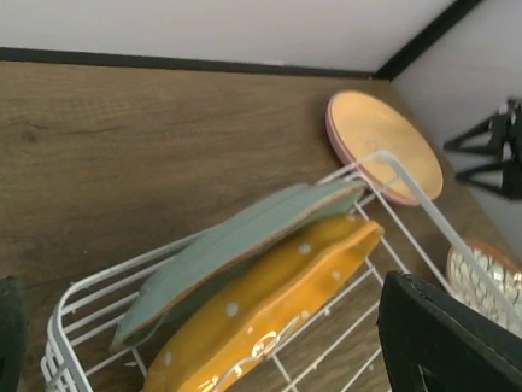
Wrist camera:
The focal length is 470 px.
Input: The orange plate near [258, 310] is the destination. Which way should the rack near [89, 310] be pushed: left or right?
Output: Right
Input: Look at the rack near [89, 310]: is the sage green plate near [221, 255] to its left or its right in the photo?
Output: Right
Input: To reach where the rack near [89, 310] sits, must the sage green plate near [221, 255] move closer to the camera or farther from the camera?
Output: Farther
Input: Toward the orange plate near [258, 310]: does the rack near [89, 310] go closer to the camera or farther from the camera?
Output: Closer
